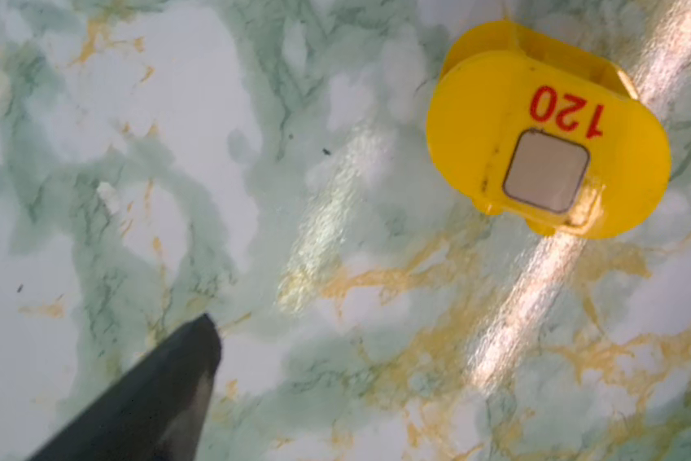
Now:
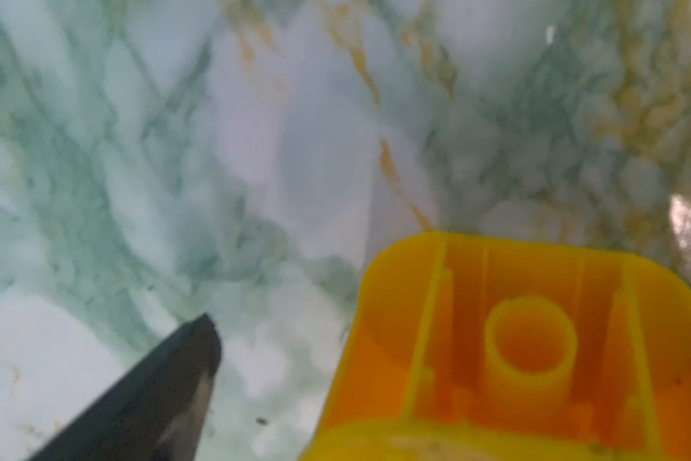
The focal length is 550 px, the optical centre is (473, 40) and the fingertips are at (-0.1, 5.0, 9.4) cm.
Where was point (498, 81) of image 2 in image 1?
out of view
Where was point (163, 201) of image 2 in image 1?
out of view
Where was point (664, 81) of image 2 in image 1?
out of view
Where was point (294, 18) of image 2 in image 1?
out of view
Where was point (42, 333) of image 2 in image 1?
[195, 41]
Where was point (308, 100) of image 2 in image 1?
out of view
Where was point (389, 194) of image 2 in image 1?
out of view
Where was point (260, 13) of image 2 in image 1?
out of view
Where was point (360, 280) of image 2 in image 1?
[452, 44]
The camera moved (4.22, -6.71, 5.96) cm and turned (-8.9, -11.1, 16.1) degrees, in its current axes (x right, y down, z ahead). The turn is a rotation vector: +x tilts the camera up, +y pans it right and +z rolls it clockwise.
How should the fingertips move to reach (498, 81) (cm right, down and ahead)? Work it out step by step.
Match in image 1: out of view, so can't triangulate
Estimated depth ~ 8.1 cm
Right of the camera = (x - centre x) * depth / focal length = (498 - 473) * 8.1 / 550 = 0.4 cm
Down from the camera = (y - centre y) * depth / focal length = (81 - 40) * 8.1 / 550 = 0.6 cm
From the fingertips = (right, down, depth) - fingertips = (0.4, 0.6, 8.1) - (-0.1, 5.0, 9.4) = (0.5, -4.4, -1.3) cm
Between the fingers? no
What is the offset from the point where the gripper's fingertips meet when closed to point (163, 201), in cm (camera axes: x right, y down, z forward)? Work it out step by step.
Match in image 1: out of view, so can't triangulate
Estimated depth ~ 9.9 cm
Right of the camera ~ -5.7 cm
Down from the camera ~ 2.7 cm
From the fingertips = (right, down, depth) - fingertips = (-5.7, 2.7, 9.9) - (-0.1, 5.0, 9.4) = (-5.6, -2.3, 0.5) cm
Between the fingers? no
